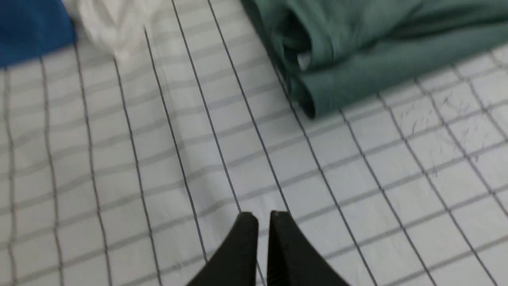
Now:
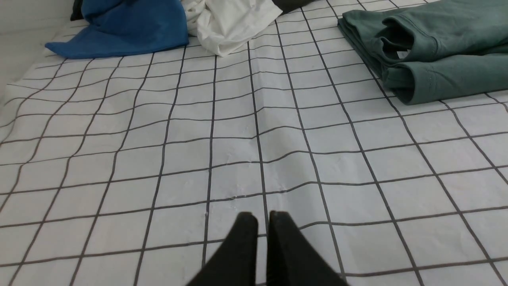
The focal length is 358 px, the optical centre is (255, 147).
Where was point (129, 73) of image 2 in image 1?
[28, 104]
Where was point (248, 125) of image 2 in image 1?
[173, 166]
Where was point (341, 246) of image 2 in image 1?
out of view
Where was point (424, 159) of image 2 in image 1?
[328, 186]
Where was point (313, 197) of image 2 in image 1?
hidden
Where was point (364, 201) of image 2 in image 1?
hidden
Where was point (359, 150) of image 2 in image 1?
[277, 186]
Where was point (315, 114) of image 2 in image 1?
[233, 143]
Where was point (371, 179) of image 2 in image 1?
hidden
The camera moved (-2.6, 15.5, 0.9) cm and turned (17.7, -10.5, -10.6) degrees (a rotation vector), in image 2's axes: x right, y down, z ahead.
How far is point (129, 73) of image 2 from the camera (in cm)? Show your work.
Same point in image 1: (28, 104)
Lens distortion: small
Without the rotation = (28, 104) rotated by (-17.7, 10.5, 10.6) degrees = (113, 182)
Parallax in y = 182 - 73 = 109 px
Pixels from centre = 182 - 147 = 35 px
Depth = (focal length · move down - pixels from centre · move ahead) / parallax = (358 · 15.5 - 35 · 0.9) / 109 = (5549 - 31.5) / 109 = 5517.5 / 109 = 50.6 cm
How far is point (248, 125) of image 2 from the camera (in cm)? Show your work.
Same point in image 1: (173, 166)
Lens distortion: small
Without the rotation = (173, 166) rotated by (-17.7, 10.5, 10.6) degrees = (225, 270)
Parallax in y = 270 - 125 = 145 px
Pixels from centre = 270 - 147 = 123 px
Depth = (focal length · move down - pixels from centre · move ahead) / parallax = (358 · 15.5 - 123 · 0.9) / 145 = (5549 - 110.7) / 145 = 5438.3 / 145 = 37.5 cm
